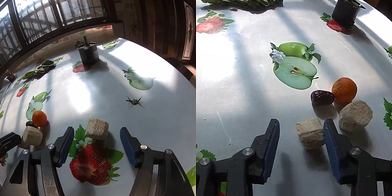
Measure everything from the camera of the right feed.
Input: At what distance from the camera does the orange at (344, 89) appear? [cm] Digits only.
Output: 16.5
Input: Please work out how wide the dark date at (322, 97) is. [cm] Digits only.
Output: 1.8
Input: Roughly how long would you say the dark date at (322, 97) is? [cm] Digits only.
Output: 2.7
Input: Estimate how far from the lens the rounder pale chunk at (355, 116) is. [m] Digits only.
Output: 0.142
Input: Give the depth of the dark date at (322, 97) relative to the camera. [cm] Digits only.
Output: 16.3
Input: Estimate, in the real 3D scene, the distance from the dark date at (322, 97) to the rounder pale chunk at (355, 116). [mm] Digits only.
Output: 42
